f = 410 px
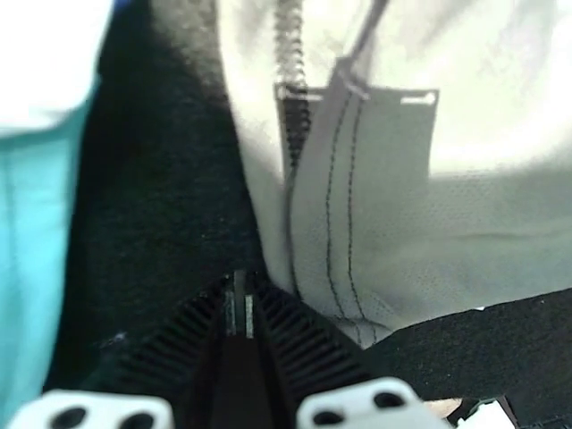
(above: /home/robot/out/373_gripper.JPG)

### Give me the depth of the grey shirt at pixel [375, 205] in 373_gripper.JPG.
I'd estimate 0.121 meters.

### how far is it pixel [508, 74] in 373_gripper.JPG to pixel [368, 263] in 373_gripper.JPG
Best guess: 0.066 meters.

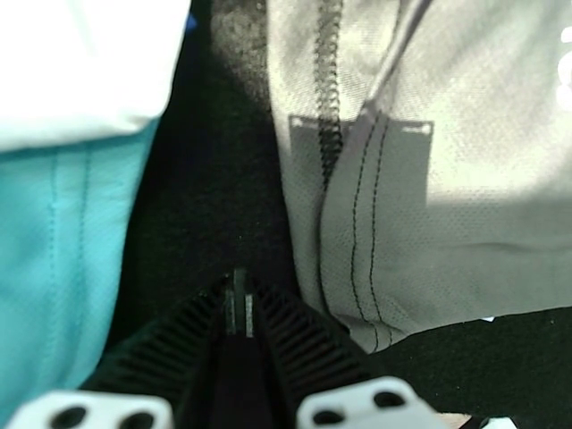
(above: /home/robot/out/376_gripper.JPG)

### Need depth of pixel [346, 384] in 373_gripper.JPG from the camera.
Around 0.081 meters.

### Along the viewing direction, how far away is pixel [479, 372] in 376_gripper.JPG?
Approximately 0.187 meters.

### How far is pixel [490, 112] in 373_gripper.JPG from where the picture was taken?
That's 0.113 meters.

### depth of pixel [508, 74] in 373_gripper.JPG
About 0.109 meters from the camera.

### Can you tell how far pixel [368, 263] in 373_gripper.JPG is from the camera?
Looks like 0.131 meters.

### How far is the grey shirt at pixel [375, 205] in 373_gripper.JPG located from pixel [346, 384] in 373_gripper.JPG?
I'd say 0.056 meters.

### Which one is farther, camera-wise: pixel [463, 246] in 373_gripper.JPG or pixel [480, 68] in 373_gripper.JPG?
Pixel [463, 246] in 373_gripper.JPG is the more distant one.

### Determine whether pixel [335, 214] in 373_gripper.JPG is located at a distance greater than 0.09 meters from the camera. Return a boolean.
True

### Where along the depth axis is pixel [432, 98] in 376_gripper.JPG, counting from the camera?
It's roughly 0.114 meters from the lens.

